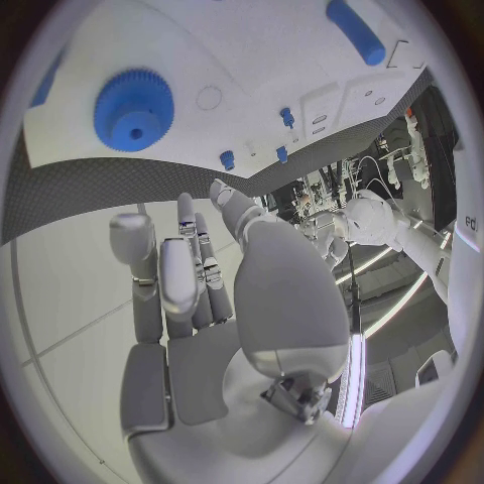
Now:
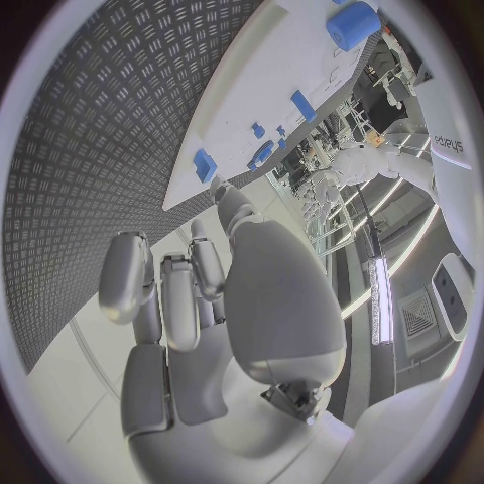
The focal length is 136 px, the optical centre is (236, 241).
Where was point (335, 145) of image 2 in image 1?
[334, 198]
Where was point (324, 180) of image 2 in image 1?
[331, 226]
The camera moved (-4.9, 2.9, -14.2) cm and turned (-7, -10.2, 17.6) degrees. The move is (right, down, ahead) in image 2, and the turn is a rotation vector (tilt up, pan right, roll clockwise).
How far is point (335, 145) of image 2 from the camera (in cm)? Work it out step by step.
Match in image 1: (334, 198)
Lens distortion: too large to triangulate
Depth by eye: about 66.4 cm
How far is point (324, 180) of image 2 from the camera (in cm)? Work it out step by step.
Match in image 1: (331, 226)
Lens distortion: too large to triangulate
Depth by eye: about 34.1 cm
